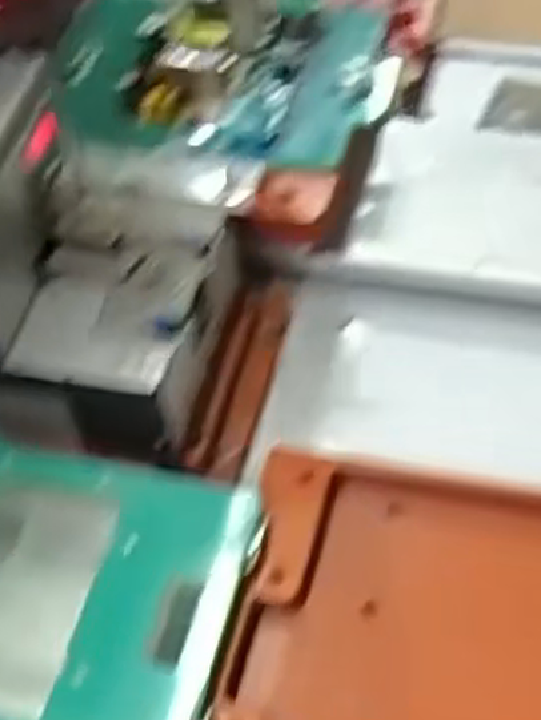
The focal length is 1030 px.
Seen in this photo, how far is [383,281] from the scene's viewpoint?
58.7 cm

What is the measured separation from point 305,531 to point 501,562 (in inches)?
3.36

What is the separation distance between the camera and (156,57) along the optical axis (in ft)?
1.958

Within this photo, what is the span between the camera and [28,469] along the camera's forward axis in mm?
447

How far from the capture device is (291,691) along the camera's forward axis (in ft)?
1.319

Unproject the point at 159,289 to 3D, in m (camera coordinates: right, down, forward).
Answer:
(-0.053, -0.031, 0.508)

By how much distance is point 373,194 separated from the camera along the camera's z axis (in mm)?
674

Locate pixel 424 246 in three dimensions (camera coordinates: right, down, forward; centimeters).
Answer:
(8.5, -5.9, 58.5)

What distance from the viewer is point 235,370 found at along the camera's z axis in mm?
539

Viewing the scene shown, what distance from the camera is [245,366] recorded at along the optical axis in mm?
544

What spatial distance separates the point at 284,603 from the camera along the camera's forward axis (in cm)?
41.8

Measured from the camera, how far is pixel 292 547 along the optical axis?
429 millimetres

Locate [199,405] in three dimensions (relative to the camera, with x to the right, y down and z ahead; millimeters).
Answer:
(-36, 25, 526)
